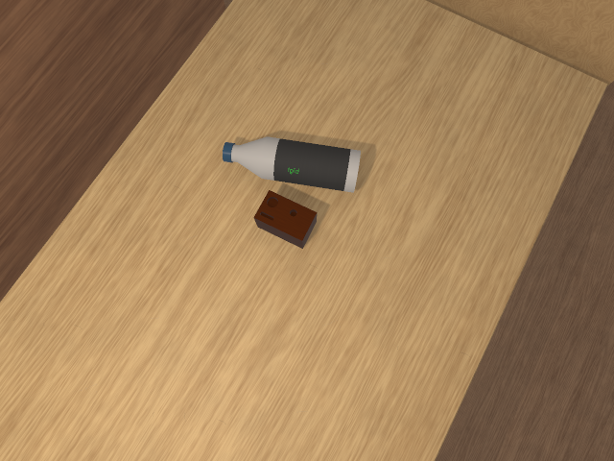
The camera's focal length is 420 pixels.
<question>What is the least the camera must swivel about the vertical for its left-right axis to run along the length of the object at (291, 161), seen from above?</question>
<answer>Approx. 9 deg.</answer>
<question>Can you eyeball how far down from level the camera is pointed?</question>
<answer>Approx. 75 deg.</answer>
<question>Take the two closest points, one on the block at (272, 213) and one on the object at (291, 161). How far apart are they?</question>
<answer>Approx. 1 inch.</answer>
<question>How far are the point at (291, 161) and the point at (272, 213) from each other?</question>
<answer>Approx. 3 inches.</answer>
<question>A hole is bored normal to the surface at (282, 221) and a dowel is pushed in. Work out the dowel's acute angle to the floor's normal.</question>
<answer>Approx. 0 deg.</answer>
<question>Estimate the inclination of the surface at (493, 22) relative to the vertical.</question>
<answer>Approx. 0 deg.</answer>
